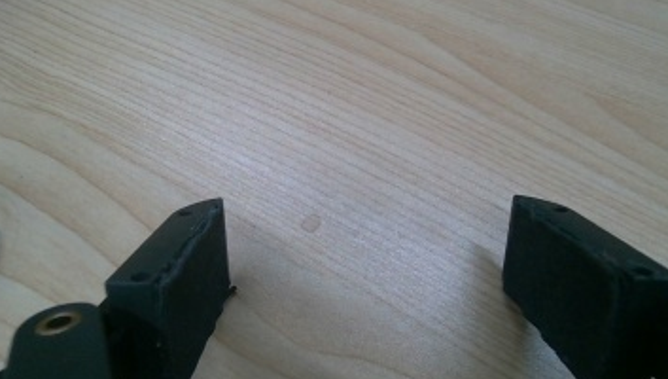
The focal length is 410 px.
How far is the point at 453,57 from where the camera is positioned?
146 mm

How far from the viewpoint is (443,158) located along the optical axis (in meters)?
0.124

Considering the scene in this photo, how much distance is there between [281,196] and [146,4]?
0.103m

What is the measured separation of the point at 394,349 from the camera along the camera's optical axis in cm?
9.6

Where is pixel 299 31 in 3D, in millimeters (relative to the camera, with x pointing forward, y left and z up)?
(152, 13, 58)

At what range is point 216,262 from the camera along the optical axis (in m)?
0.083

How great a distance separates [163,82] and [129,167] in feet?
0.114

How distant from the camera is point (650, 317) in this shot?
0.062 metres

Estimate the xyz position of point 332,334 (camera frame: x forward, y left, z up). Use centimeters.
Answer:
(9.7, 0.0, -3.5)

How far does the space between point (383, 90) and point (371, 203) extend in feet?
0.144

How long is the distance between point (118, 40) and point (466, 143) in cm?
12.8

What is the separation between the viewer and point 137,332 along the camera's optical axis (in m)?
0.061

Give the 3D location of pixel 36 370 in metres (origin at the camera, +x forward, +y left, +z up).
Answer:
(0.050, 0.037, -0.023)

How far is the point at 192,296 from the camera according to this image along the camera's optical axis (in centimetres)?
7.1

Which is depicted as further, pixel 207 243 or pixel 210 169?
pixel 210 169

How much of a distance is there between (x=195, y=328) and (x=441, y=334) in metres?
0.057

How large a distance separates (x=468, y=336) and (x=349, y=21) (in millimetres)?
117

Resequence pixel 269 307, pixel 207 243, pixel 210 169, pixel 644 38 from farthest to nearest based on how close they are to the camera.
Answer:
1. pixel 644 38
2. pixel 210 169
3. pixel 269 307
4. pixel 207 243

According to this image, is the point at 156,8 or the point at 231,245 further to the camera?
the point at 156,8

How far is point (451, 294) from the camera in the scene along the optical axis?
0.103 metres

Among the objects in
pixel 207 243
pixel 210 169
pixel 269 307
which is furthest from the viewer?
pixel 210 169

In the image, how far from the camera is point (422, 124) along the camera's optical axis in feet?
0.429

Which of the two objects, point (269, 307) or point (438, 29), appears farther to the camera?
point (438, 29)
